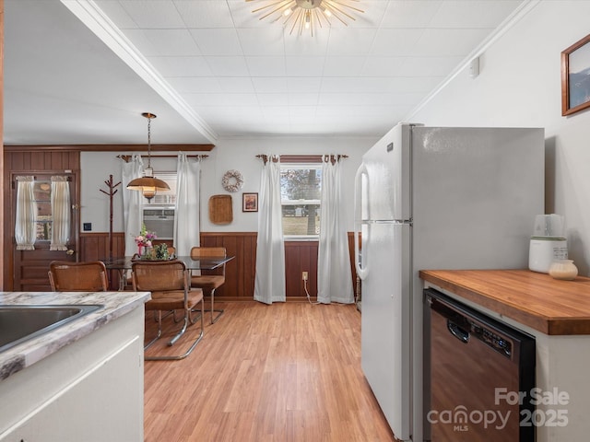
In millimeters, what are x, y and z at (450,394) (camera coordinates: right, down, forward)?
(629, 704, 1203)

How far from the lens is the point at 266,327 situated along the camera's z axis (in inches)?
130

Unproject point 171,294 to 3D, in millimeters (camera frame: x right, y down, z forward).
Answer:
(-1245, 736, 2982)

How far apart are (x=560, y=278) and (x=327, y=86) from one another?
7.47ft

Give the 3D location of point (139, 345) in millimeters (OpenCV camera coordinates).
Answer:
(-615, 495, 1176)

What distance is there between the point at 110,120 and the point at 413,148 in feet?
11.1

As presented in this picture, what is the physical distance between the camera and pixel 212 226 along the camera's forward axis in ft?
14.5

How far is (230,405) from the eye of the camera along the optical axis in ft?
6.23

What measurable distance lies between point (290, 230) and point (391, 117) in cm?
206

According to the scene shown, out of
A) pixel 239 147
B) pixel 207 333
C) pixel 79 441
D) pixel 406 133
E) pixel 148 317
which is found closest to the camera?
pixel 79 441

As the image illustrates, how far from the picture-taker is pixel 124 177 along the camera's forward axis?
4.42 m

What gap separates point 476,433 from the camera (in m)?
1.03

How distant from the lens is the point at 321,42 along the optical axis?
6.89ft

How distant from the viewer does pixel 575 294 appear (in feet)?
3.31

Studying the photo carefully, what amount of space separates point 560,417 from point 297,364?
1906 millimetres

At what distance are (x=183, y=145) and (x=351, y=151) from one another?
248 cm

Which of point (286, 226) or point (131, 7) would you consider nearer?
point (131, 7)

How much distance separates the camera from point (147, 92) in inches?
102

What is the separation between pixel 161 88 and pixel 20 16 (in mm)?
1077

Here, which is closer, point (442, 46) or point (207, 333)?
point (442, 46)

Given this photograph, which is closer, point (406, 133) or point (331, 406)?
point (406, 133)

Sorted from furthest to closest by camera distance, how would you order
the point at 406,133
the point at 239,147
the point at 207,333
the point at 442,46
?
the point at 239,147
the point at 207,333
the point at 442,46
the point at 406,133

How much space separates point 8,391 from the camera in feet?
2.01
